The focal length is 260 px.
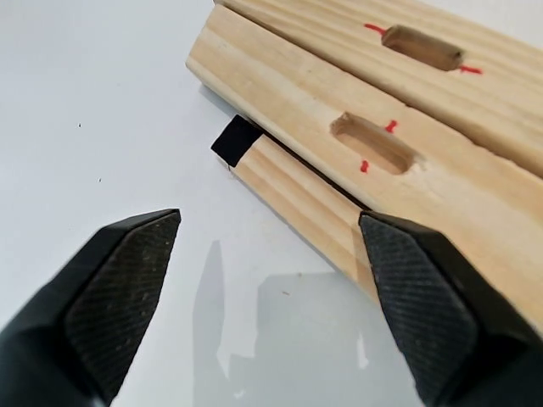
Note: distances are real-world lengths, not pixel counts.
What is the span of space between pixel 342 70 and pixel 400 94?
28mm

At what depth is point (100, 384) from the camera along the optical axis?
0.192 ft

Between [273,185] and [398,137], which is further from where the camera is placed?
[273,185]

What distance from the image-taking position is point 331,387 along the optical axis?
0.355 ft

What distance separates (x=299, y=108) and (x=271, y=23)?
0.05m

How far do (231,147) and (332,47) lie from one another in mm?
67

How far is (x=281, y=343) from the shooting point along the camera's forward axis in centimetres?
11.8

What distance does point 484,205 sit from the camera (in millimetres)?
87

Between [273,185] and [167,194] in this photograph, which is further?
[167,194]

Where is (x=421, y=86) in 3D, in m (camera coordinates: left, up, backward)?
(-0.059, 0.048, -0.100)

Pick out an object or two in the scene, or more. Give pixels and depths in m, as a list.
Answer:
- thin black-tipped crossbar (297, 203): 0.120 m

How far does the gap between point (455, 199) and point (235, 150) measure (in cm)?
10.0

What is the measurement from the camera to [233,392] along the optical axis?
0.12m

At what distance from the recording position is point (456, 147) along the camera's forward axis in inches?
3.66

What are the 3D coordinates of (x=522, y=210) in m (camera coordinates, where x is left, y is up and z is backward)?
(-0.081, 0.000, -0.082)

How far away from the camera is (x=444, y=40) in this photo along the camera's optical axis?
10.0 centimetres

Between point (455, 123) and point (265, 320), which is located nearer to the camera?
point (455, 123)

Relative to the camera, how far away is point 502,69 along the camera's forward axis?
0.09 meters
